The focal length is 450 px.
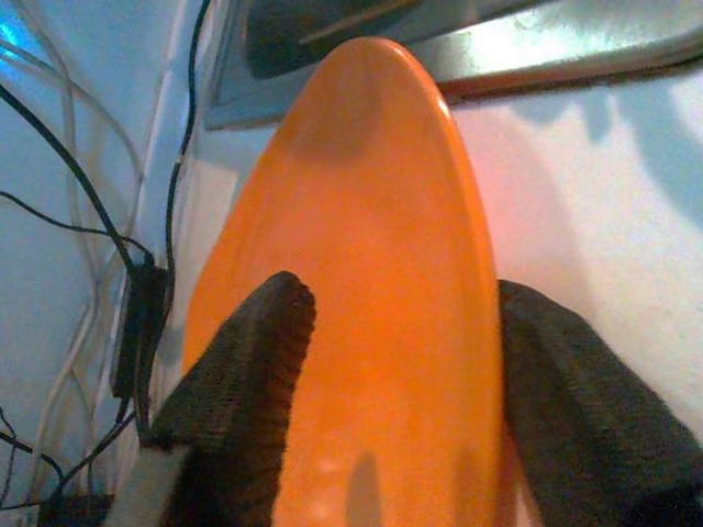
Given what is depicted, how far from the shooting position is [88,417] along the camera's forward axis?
0.49m

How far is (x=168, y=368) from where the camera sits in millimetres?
398

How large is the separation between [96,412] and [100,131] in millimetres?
304

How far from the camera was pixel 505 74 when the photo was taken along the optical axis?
11.3cm

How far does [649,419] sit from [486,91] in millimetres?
89

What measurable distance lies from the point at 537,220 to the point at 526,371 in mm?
38

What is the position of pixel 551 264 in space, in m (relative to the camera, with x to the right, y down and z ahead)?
(0.043, 0.000, 0.096)

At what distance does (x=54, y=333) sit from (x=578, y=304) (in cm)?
50.8

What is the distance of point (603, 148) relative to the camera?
0.303 feet

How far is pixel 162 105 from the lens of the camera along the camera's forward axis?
1.476ft

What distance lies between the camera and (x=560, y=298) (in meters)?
0.09

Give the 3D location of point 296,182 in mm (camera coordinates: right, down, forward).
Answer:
(-29, -40, 214)

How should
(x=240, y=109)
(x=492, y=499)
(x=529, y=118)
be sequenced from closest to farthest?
(x=492, y=499)
(x=529, y=118)
(x=240, y=109)

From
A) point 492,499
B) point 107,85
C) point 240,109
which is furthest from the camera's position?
point 107,85

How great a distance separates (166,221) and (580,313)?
1.388 feet

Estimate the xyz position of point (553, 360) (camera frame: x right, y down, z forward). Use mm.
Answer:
(33, 16, 73)

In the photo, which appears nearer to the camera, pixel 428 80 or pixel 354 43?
pixel 428 80

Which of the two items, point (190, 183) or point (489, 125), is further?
point (190, 183)

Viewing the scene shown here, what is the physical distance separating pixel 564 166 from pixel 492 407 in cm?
5.5

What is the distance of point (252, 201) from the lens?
251 mm

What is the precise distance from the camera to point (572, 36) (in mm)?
99

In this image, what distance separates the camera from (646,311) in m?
0.08

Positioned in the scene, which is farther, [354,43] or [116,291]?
[116,291]
